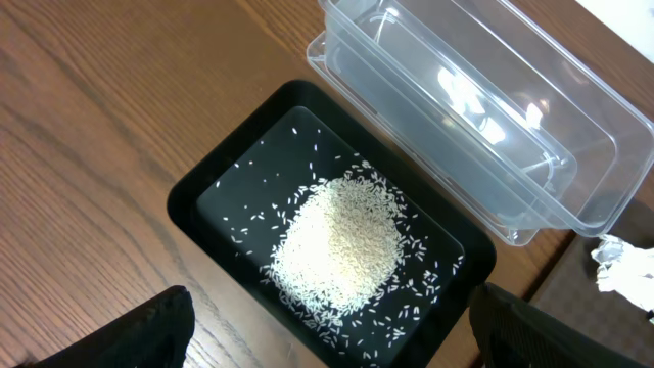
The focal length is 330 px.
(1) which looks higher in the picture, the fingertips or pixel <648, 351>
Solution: The fingertips
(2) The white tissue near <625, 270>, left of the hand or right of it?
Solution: Right
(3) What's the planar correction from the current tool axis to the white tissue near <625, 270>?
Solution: Right: 0.307 m, then down: 0.157 m
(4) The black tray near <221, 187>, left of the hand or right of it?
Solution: Left
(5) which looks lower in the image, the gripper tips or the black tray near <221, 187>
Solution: The gripper tips
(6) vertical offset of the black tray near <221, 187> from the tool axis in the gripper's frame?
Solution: Down: 0.078 m
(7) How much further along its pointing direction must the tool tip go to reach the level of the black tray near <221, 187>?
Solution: 0.229 m
